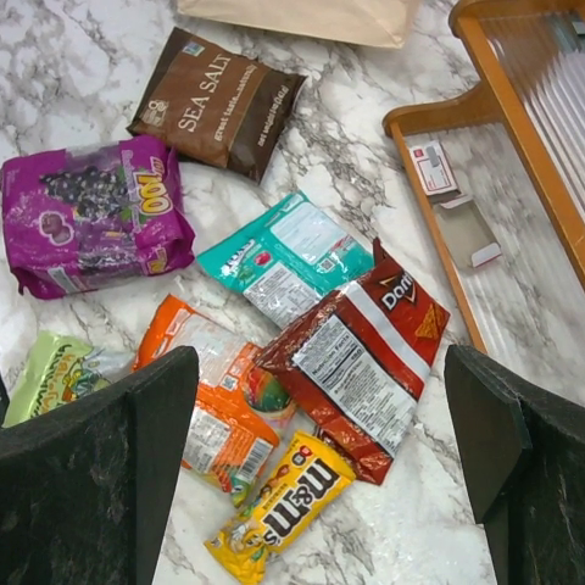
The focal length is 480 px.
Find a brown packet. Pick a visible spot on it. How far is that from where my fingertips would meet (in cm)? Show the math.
Where the fingertips would meet: at (321, 353), depth ≈ 14.9 cm
Brown packet: at (215, 104), depth ≈ 51.7 cm
Ahead = object depth - fingertip depth = 51.7 - 14.9 = 36.8 cm
Right of the fingertips ≈ -13.2 cm
Down from the fingertips ≈ -22.4 cm
Distance = sqrt(ahead^2 + right^2 + down^2) = sqrt(36.8^2 + (-13.2)^2 + (-22.4)^2) = 45.1 cm
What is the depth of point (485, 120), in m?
0.596
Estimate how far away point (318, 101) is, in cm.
58.9
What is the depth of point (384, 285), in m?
0.427
